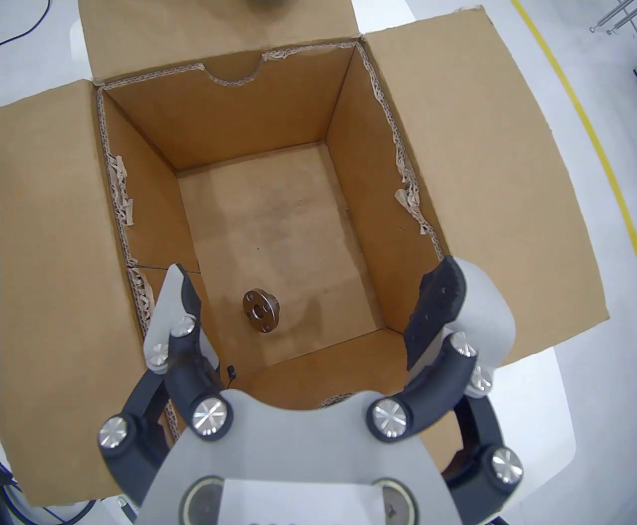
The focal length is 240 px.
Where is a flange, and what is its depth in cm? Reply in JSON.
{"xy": [260, 311], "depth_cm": 29.7}
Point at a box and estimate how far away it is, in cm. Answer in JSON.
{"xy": [49, 199], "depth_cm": 15.5}
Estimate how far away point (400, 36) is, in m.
0.198
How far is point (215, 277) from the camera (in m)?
0.316
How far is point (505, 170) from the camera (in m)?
0.185
